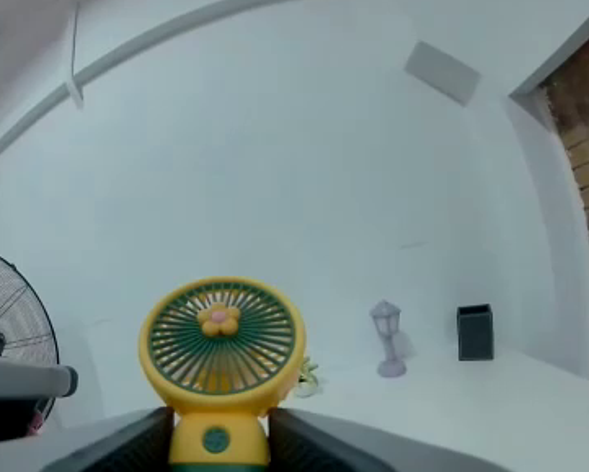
Am I right that the fan at pixel (222, 348) is closer to the camera than the spot at (162, 258), or not?
Yep.

Please report the distance between the lens and the spot at (57, 327).
Looks like 63.4cm.

Guess how far the spot at (291, 134) is from the lens.
Depth: 74.0cm.

